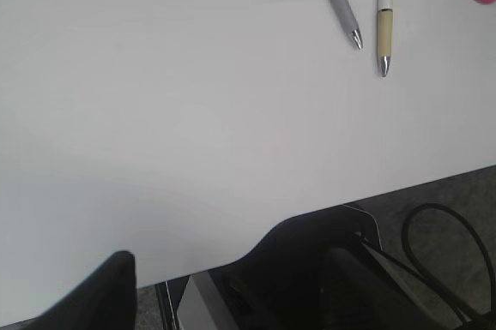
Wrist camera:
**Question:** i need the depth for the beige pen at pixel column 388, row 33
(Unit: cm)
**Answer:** 35.4 cm.

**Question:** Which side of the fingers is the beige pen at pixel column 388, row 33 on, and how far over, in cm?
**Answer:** Right: 13.5 cm.

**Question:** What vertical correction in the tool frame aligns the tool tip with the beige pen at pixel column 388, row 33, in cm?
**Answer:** Up: 5.2 cm.

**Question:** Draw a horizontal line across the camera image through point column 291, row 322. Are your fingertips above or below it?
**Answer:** Above.

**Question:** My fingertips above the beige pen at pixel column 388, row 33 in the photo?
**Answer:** No.

